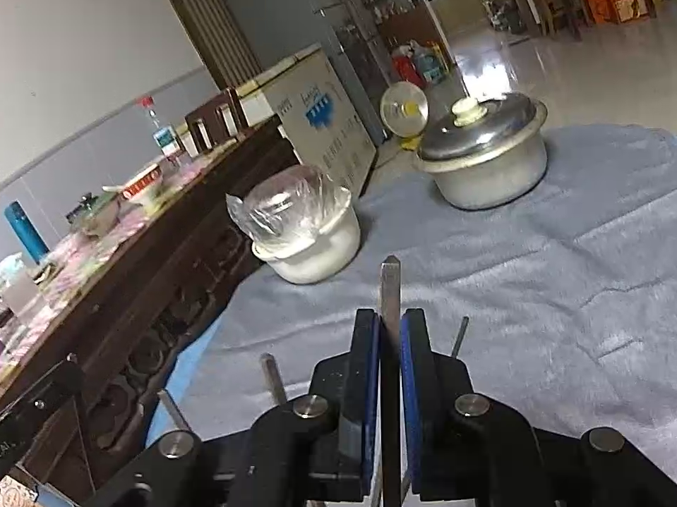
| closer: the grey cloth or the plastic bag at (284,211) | the grey cloth |
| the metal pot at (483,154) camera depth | 56.7 cm |
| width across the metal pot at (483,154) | 19.2 cm |
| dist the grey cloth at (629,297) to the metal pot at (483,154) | 27.6 cm |
